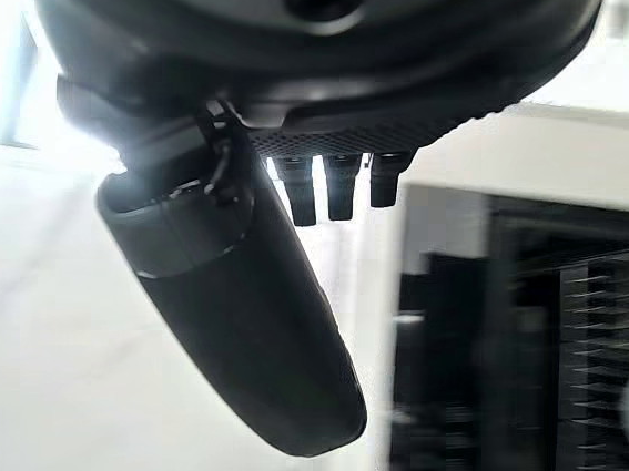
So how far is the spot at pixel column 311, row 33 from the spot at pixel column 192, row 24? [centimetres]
Looks like 1.5 cm.

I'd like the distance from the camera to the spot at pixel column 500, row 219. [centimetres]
Around 31.8 cm.

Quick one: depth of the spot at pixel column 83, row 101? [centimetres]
I'd estimate 4.7 cm.

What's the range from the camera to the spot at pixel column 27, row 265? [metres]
Looks like 0.501 m.

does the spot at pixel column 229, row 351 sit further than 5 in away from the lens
no

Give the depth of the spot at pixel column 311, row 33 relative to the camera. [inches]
That's 1.8 in.

